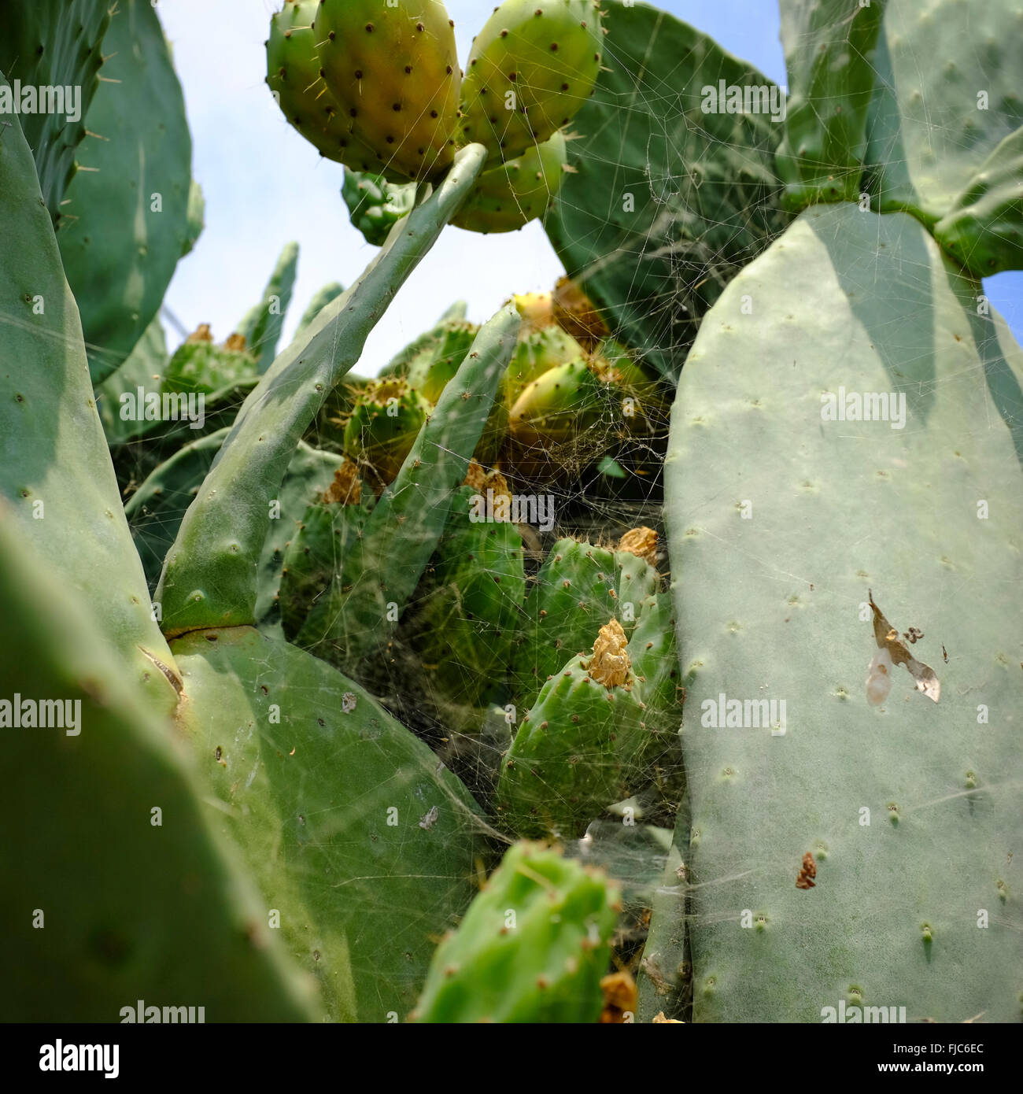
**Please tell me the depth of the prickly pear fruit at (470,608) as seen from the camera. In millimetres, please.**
446 mm, roughly.

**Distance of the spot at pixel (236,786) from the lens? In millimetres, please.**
Estimated at 365 mm.

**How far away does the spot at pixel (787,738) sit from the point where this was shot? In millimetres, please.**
It's 393 mm away.

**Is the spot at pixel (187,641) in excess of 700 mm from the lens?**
No

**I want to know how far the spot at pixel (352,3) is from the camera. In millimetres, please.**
Close to 413 mm.

